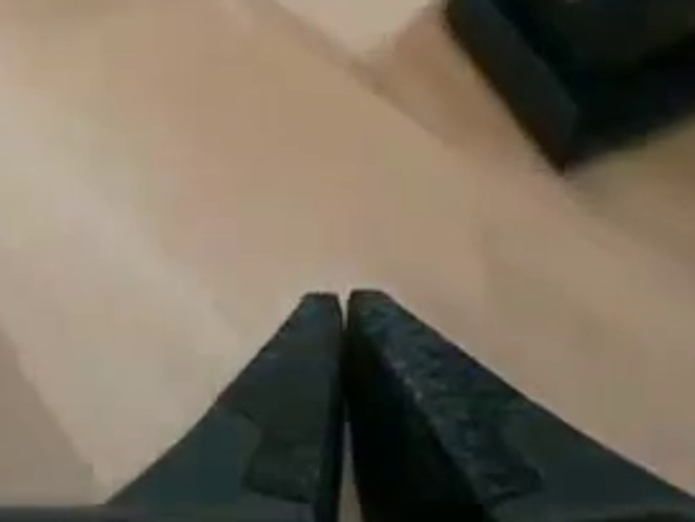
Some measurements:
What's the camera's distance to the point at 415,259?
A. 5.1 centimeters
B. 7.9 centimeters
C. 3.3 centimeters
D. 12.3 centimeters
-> D.
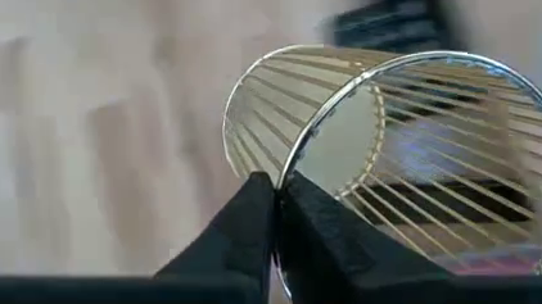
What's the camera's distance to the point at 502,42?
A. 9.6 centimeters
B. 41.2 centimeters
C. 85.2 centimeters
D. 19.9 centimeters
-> B.
